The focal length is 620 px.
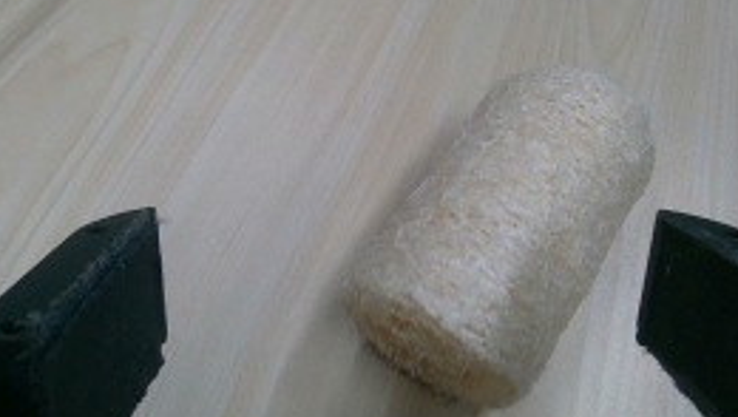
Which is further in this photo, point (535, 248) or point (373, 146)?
point (373, 146)

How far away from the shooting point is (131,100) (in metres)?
0.21

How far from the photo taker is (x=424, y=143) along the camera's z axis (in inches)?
8.03

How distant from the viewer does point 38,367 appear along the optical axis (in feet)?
0.20

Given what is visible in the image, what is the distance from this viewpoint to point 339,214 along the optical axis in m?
0.19

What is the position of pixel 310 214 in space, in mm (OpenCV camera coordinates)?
(-18, 2, 187)

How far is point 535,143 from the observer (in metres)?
0.14

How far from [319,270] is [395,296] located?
0.05 meters

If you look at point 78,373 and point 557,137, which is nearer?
point 78,373

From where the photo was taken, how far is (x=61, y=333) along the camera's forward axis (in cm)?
6.6

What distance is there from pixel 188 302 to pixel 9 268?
0.174 ft

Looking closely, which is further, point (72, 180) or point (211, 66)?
point (211, 66)

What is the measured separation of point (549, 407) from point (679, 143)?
0.11m

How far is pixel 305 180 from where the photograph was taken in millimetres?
194

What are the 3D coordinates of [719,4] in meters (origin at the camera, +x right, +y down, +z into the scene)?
(0.140, -0.082, 0.249)

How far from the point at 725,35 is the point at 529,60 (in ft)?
0.27

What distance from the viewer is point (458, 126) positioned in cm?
20.9

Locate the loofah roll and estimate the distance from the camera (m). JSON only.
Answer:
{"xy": [506, 234], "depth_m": 0.132}
